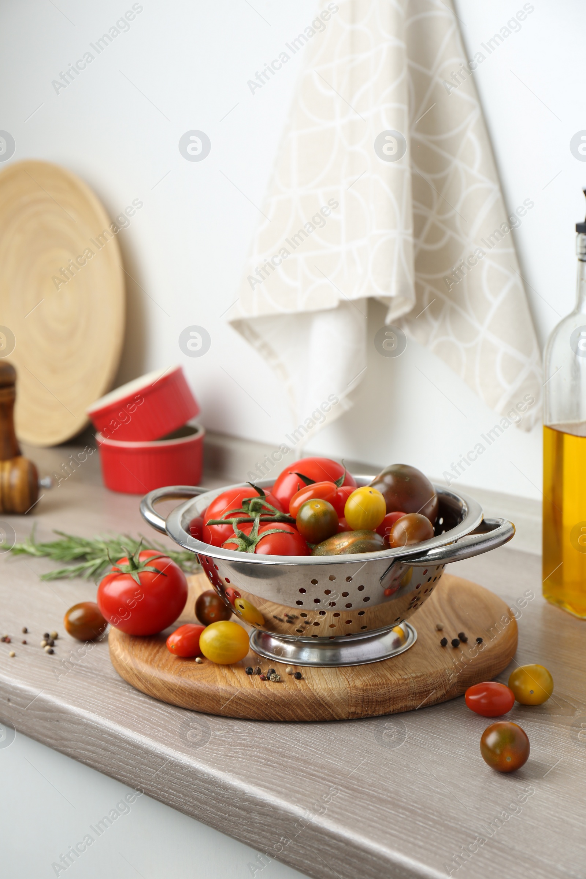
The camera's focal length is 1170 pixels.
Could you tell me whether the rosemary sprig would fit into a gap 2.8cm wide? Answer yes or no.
no
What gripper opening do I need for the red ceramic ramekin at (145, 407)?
approximately 11.0cm
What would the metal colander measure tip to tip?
approximately 24.8cm
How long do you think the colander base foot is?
approximately 11.4cm
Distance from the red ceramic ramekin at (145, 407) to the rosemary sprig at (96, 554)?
approximately 23.2cm
